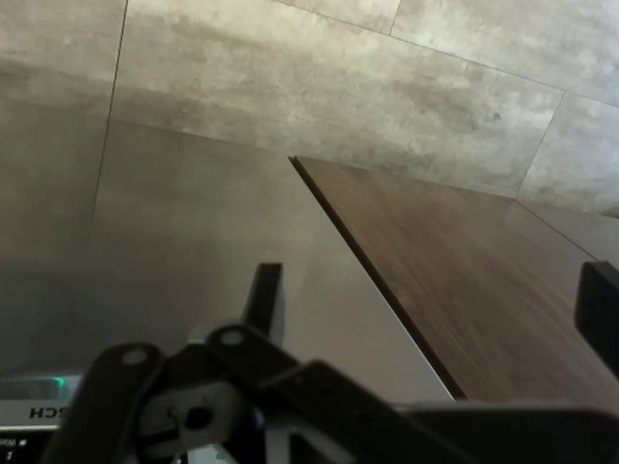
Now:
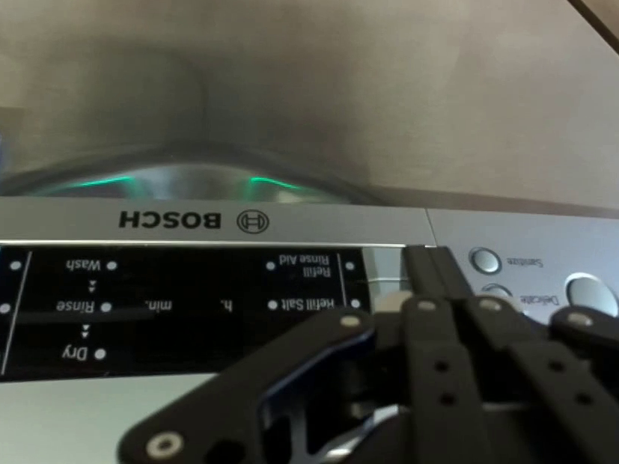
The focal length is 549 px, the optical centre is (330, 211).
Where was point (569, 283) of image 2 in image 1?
hidden
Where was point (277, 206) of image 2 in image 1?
hidden
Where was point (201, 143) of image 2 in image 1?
[85, 361]
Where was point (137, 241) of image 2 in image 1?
[41, 426]
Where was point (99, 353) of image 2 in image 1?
out of view
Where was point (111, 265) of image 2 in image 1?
[23, 442]
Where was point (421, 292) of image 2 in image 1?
on the gripper
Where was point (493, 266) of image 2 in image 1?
hidden
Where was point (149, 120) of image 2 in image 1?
[49, 346]
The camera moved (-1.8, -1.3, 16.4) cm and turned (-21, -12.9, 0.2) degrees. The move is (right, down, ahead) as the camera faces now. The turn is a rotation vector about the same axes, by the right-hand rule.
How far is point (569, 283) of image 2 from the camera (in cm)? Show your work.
In image 1: hidden, so can't triangulate
Depth ≈ 21.5 cm
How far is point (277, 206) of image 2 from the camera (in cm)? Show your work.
In image 1: hidden, so can't triangulate
Depth ≈ 20.9 cm
